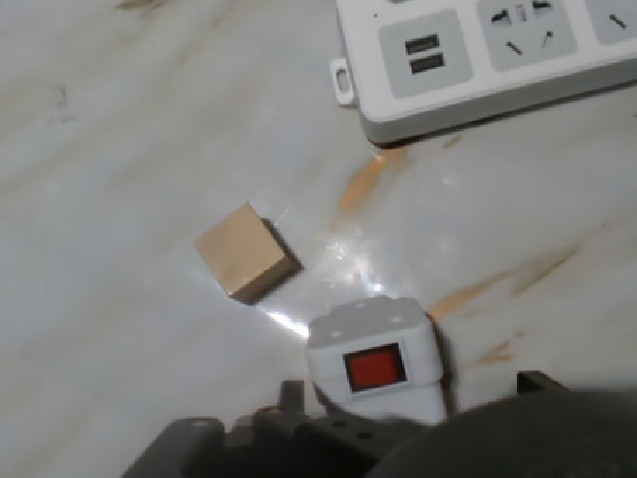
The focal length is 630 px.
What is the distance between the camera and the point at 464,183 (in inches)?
11.41

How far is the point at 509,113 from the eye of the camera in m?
0.292

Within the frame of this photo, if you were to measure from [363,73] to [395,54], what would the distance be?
16mm

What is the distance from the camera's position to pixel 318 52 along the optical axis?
0.309 meters

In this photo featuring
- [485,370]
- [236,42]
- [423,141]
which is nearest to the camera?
[485,370]

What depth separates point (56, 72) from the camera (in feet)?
1.069

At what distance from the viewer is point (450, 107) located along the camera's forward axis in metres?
0.269

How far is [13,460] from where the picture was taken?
0.294 meters

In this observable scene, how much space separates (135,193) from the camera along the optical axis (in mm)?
309

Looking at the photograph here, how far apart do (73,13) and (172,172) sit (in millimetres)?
104

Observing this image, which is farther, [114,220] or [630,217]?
[114,220]

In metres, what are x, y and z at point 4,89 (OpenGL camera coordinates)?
(-0.163, 0.078, -0.328)

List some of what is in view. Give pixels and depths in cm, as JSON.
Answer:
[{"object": "small tan wooden cube", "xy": [246, 250], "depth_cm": 26.6}, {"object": "holder", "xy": [374, 360], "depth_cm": 20.7}]

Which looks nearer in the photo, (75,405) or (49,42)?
(75,405)

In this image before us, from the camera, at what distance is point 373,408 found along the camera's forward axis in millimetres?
209

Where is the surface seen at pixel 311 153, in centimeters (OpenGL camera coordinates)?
(-0.3, 4.0, -30.1)

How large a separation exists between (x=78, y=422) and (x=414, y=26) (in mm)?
233

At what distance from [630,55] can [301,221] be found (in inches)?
6.00
